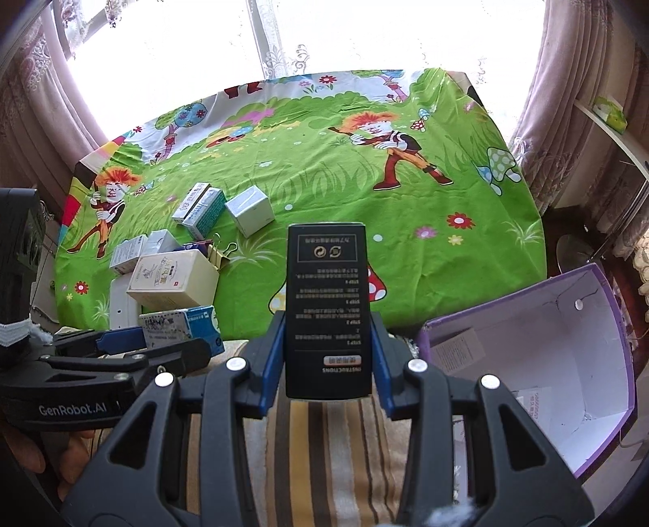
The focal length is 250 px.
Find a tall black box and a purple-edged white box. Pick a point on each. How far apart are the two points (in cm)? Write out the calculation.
Tall black box: pixel (327, 346), depth ≈ 10.1 cm
Purple-edged white box: pixel (530, 350), depth ≈ 23.4 cm
Difference in the image plane ≈ 28.9 cm
Depth difference = 23.4 - 10.1 = 13.3 cm
Distance = sqrt(difference in the image plane^2 + depth difference^2) = sqrt(28.9^2 + 13.3^2) = 31.8 cm
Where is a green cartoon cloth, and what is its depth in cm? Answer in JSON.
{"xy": [393, 151], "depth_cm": 36.7}
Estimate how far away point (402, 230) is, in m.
0.273
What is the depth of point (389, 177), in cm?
32.9
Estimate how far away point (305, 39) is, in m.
0.489
